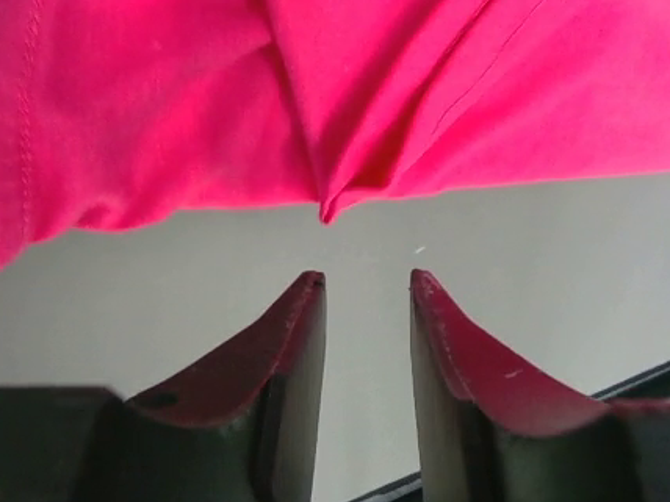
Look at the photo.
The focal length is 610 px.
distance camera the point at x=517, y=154 20.5 centimetres
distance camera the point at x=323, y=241 20.5 centimetres
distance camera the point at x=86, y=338 19.1 centimetres
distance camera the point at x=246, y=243 19.3 centimetres
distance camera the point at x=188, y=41 13.2 centimetres
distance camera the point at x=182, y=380 8.5 centimetres
